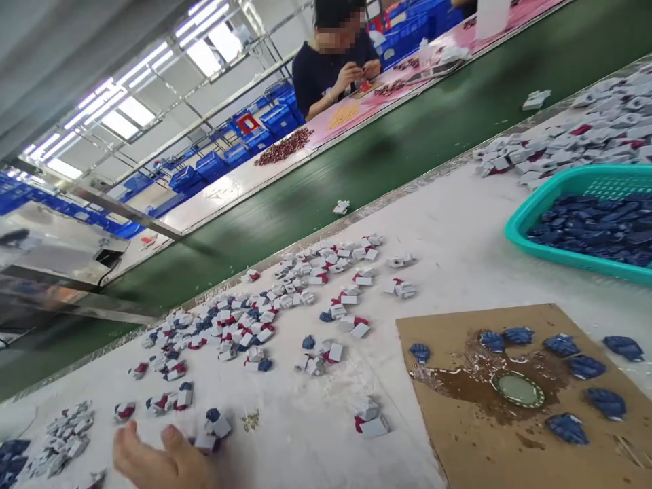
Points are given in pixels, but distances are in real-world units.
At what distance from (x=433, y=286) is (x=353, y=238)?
0.524ft

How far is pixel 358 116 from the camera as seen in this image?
76.4cm

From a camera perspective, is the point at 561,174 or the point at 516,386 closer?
the point at 516,386

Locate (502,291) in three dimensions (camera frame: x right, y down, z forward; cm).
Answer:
(20.3, 7.3, 27.5)

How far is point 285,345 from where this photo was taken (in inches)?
12.59

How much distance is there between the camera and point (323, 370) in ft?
0.927

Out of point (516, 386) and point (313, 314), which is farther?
point (313, 314)

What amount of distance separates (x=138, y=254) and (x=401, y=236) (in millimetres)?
1117

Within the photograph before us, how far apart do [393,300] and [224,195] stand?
867 millimetres

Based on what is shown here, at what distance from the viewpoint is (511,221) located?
0.270 meters

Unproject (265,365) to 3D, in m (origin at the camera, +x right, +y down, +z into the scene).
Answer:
(-0.090, 0.237, 0.304)

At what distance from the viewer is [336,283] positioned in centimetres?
35.8

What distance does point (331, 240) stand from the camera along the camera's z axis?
421 mm

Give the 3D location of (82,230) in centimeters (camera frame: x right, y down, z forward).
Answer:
(-116.2, -8.9, 89.7)

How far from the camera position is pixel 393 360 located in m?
0.261

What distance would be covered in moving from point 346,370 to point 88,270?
48.85 inches

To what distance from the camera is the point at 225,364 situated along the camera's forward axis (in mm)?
337

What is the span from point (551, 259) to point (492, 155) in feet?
0.799

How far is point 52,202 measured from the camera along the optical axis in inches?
88.02

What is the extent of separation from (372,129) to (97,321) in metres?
1.199
